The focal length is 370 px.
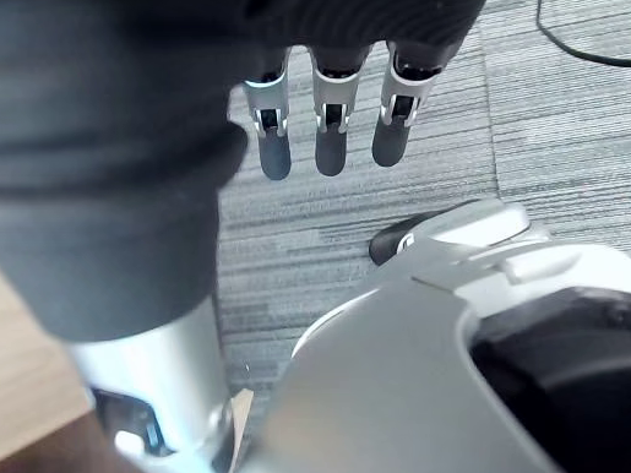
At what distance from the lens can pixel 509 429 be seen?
48 millimetres

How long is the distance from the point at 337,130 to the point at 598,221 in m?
0.52

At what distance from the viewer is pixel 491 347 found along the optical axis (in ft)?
0.23

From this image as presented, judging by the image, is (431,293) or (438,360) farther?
(431,293)

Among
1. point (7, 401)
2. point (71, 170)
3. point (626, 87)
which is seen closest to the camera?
point (71, 170)

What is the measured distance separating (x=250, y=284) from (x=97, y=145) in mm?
612

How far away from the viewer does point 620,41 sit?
0.54 metres

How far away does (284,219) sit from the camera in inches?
24.83

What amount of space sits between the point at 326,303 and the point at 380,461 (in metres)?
0.57

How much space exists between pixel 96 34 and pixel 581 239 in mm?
645

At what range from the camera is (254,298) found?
635mm

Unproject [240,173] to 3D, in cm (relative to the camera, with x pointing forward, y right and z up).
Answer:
(64.8, -13.2, 11.1)

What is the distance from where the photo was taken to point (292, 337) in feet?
2.04

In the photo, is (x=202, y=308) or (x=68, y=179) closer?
(x=68, y=179)

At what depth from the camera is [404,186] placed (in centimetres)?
59.7

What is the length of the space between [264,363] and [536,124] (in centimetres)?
56.4

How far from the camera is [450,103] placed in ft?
1.90

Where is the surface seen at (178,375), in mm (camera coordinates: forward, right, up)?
(60, -23, -23)

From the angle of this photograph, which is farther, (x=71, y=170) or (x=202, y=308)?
(x=202, y=308)

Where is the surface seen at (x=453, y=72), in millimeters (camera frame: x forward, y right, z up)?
(580, 211, 249)

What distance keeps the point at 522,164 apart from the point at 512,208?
409 millimetres

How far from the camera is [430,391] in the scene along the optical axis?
0.192 feet

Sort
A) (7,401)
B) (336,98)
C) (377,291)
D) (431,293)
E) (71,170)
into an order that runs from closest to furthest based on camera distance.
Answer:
(71,170) < (431,293) < (377,291) < (336,98) < (7,401)
